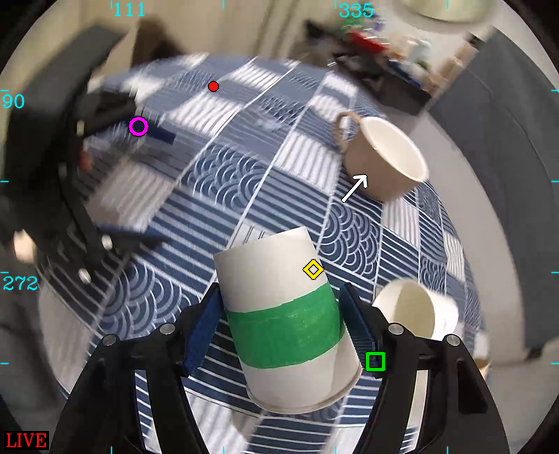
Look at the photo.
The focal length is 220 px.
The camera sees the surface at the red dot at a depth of 26.5 cm.
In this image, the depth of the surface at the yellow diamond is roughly 9.8 cm.
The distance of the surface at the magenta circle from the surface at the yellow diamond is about 18.9 cm.
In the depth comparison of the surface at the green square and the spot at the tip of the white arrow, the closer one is the surface at the green square.
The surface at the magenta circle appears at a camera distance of 14.8 cm.
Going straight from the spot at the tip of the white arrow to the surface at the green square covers 20.6 cm.
